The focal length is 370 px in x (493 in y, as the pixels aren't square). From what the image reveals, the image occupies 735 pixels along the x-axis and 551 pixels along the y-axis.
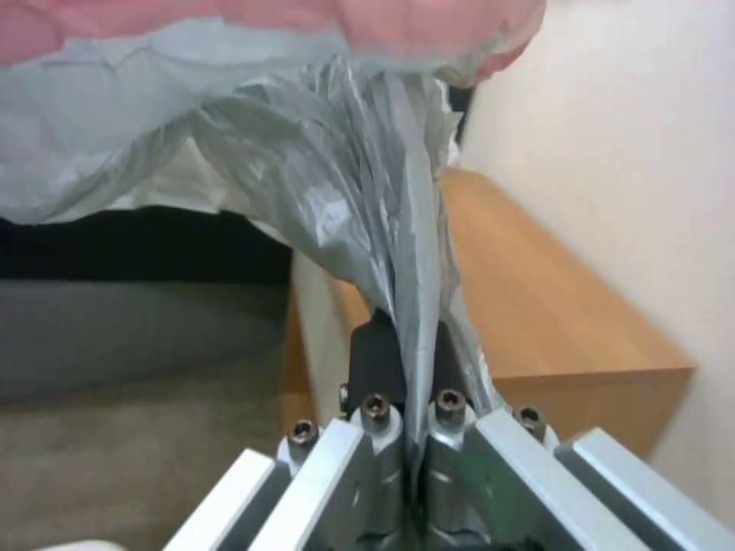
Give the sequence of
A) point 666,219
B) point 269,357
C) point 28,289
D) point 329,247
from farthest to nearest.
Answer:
point 269,357, point 28,289, point 666,219, point 329,247

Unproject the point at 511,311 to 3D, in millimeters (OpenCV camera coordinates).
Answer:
(129, 23, 339)

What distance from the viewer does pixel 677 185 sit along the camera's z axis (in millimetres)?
371

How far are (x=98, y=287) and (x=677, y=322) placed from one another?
814 mm

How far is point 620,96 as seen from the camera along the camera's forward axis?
42.7 centimetres

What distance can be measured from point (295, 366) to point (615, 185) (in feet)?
1.82

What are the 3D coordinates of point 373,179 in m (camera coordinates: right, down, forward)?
(0.002, -0.026, 0.133)

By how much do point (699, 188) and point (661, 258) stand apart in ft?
0.19

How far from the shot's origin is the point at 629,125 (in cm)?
41.6

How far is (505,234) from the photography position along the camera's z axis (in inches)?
18.68

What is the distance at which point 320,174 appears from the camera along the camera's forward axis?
0.14 meters

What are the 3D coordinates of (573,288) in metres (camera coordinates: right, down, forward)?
(0.225, 0.008, 0.408)

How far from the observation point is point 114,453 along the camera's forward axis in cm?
63.6

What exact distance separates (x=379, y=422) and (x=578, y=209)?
476 mm

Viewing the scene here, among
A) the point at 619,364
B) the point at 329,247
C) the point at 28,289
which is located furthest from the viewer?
the point at 28,289

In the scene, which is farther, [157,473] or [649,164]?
[157,473]

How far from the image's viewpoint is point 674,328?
0.37m

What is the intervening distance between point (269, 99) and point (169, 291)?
63.4 cm

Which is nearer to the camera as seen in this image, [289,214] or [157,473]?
[289,214]

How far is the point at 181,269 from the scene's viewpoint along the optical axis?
672 mm

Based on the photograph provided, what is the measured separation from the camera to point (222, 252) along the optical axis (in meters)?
0.69

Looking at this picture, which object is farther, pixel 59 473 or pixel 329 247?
pixel 59 473
